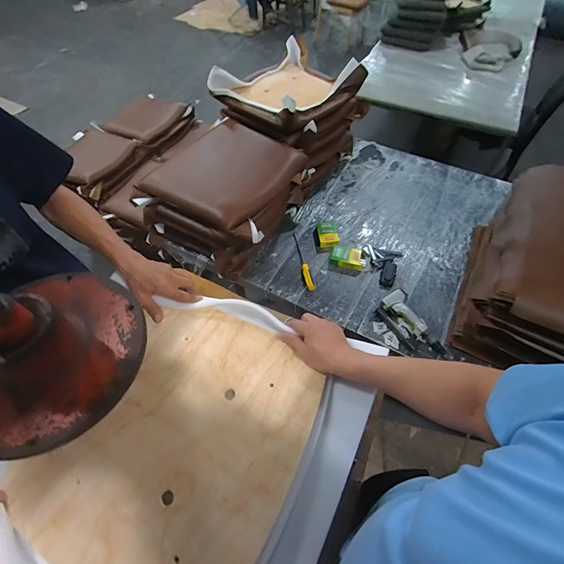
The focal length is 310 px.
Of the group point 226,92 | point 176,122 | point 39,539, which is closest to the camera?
point 39,539

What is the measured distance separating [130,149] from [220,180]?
3.208 feet

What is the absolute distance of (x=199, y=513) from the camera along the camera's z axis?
1.493 feet

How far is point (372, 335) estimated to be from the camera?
1.050 meters

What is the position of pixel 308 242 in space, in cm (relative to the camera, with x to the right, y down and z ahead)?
(10.9, -16.0, 126.7)

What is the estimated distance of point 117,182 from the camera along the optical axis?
1886 millimetres

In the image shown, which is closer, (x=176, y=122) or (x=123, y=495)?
(x=123, y=495)

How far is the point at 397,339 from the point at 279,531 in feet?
2.367

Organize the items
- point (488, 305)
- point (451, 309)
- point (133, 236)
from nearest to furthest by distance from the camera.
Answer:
point (488, 305), point (451, 309), point (133, 236)

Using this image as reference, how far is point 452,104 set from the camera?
82.91 inches

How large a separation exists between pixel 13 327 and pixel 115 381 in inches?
2.87

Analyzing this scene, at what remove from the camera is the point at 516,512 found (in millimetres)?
209

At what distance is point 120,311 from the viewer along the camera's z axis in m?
0.263

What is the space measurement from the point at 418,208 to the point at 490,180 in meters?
0.353

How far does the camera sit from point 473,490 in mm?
245

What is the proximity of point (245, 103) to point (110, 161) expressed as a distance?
105.2cm

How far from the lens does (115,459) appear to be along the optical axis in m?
0.492

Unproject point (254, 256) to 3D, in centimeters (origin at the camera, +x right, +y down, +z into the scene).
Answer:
(-10.9, -10.0, 122.3)

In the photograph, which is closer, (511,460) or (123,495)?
(511,460)

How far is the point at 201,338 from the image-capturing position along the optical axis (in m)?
0.614

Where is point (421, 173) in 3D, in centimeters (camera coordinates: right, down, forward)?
(66.6, -52.0, 149.3)

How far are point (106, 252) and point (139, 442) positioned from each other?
0.364 meters
